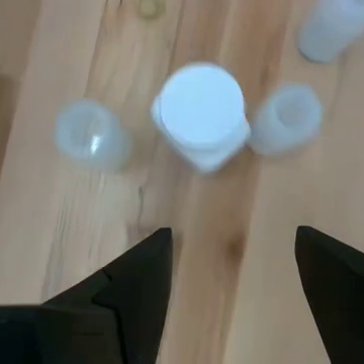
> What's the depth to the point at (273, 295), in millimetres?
226 mm
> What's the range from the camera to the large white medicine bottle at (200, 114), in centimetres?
15.1 cm
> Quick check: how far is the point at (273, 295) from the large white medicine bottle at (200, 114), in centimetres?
14.5 cm
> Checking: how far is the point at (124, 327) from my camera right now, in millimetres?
62 mm
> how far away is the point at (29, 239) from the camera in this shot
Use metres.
0.230 m
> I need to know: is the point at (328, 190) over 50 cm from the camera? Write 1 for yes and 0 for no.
0
